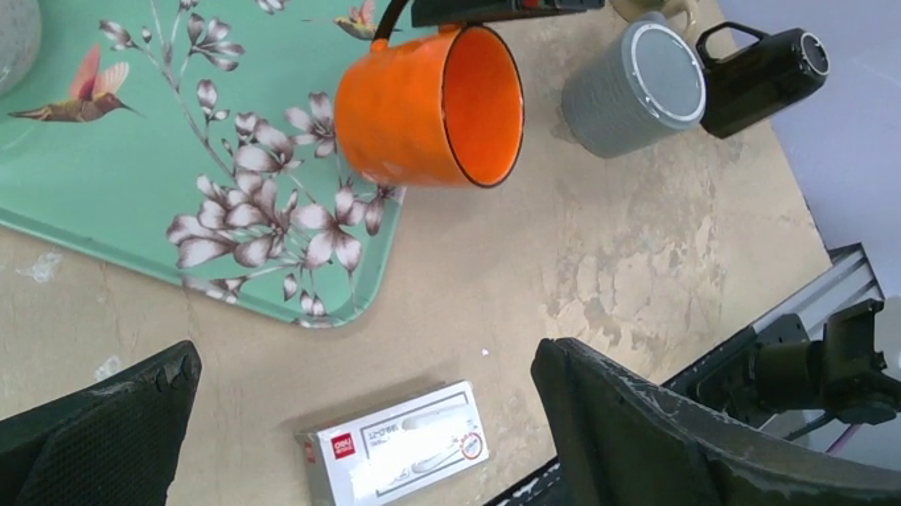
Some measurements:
Query: Is the grey ribbed cup near (633, 98) over 22cm across? (Y/N)
Result: N
Query: In image coordinates, is the green floral tray near (155, 157) located right or left of the grey ribbed cup near (633, 98)?
Result: Left
